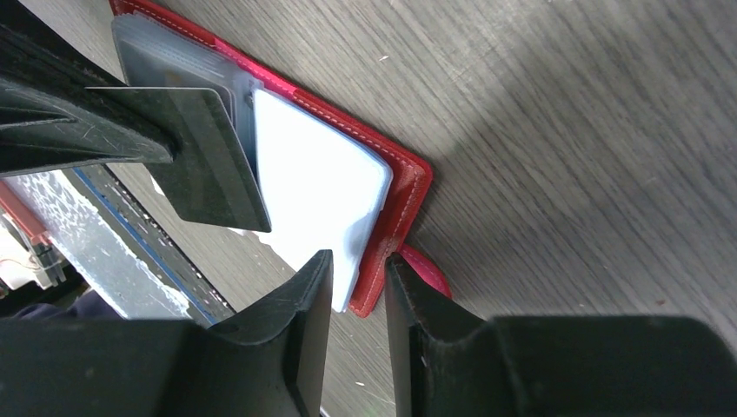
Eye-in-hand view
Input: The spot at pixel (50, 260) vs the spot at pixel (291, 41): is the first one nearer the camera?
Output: No
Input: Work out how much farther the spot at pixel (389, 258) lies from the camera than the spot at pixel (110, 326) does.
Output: by 9.9 cm
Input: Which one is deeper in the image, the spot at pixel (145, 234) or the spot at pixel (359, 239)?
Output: I'd go with the spot at pixel (145, 234).
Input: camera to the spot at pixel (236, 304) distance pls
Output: It's 31.0 cm away.
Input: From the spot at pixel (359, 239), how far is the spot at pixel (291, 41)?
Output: I get 7.4 cm.
